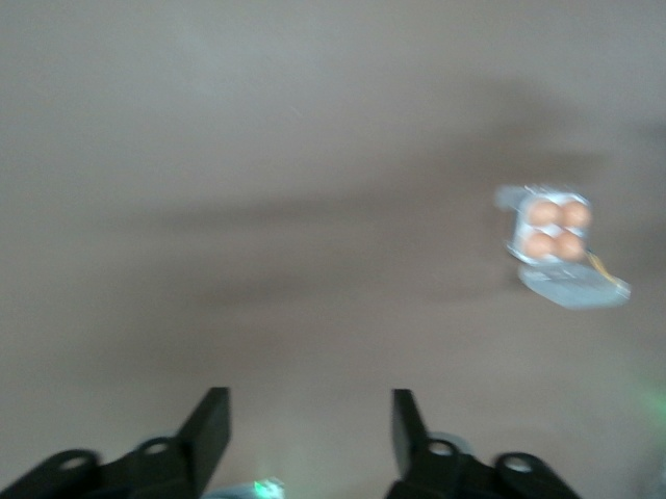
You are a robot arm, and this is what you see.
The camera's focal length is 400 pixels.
Q1. Between the spot at (296, 207) and the spot at (596, 229), which is at greater depth?
A1. The spot at (596, 229)

Q2. Camera-to-spot at (341, 332) range? I need it in cm.
A2. 59.8 cm

Q3. Depth reading at the carton? I need it in cm.
A3. 57.1 cm

